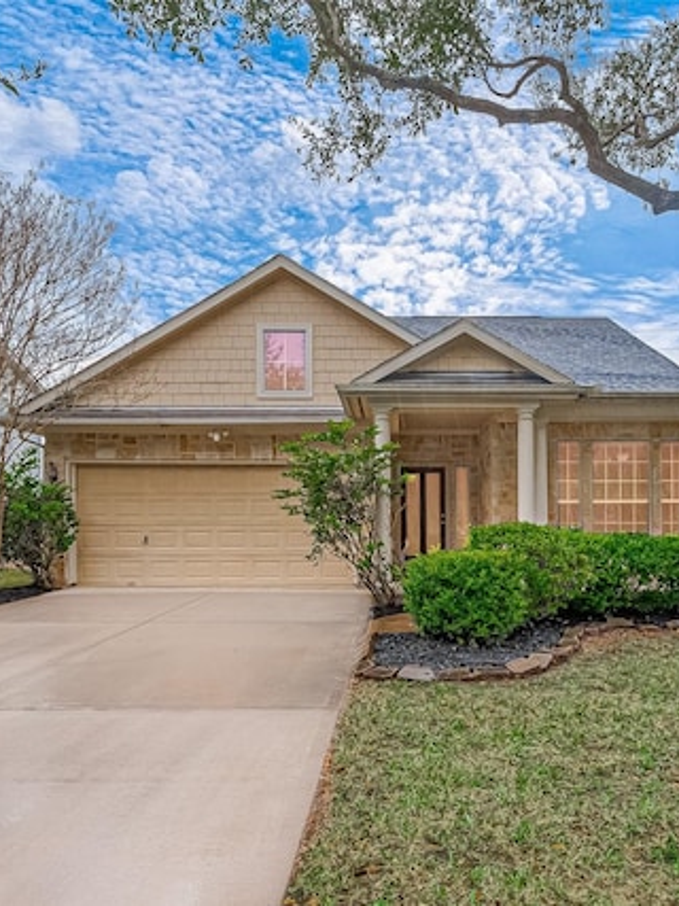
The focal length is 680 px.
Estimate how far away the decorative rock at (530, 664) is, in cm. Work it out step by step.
Opposite edges: (508, 671), (554, 655)
Actual size ≈ 37.4 cm
Size in the image = sqrt((554 - 508)^2 + (671 - 655)^2) = 49 px
Depth = focal length * actual size / size in the image = 680 * 37.4 / 49 = 519.0 cm
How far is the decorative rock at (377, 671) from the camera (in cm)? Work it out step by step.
Opposite edges: (356, 671), (397, 674)
Actual size ≈ 30.9 cm
Size in the image = sqrt((397 - 356)^2 + (674 - 671)^2) = 41 px
Depth = focal length * actual size / size in the image = 680 * 30.9 / 41 = 512.5 cm
